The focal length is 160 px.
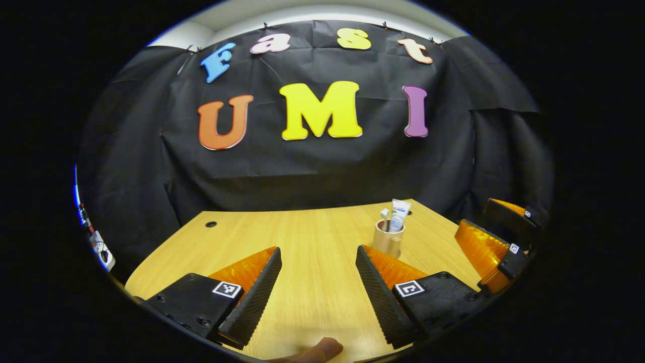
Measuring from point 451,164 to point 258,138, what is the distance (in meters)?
0.768

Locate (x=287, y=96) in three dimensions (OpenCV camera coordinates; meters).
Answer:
(-0.106, -0.327, 0.432)

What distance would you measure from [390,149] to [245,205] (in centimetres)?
54.2

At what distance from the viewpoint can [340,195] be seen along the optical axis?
530mm

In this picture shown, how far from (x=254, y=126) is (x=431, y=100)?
70.9 centimetres

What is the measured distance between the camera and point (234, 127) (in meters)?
0.436

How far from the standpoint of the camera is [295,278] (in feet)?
0.786

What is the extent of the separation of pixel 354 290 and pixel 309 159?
41.3 centimetres

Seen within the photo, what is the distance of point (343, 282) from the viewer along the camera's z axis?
0.228 metres

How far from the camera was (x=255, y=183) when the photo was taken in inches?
19.18

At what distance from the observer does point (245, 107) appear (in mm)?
425

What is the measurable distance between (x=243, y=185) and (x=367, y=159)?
416 mm

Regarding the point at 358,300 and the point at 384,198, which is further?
the point at 384,198

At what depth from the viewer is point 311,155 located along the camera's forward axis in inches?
19.19

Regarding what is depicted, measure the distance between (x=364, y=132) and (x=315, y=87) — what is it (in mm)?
236

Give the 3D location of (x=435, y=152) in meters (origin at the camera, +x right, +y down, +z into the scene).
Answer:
(0.462, -0.155, 0.516)

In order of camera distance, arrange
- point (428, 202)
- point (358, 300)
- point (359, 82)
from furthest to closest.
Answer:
point (428, 202)
point (359, 82)
point (358, 300)

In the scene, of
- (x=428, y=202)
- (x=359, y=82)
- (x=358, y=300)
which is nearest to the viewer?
(x=358, y=300)

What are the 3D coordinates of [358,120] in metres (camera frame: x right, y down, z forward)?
(0.122, -0.241, 0.472)

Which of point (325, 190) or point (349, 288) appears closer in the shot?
point (349, 288)

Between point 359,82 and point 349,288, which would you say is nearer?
point 349,288

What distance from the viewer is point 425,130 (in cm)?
49.9

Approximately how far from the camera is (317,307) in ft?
0.561
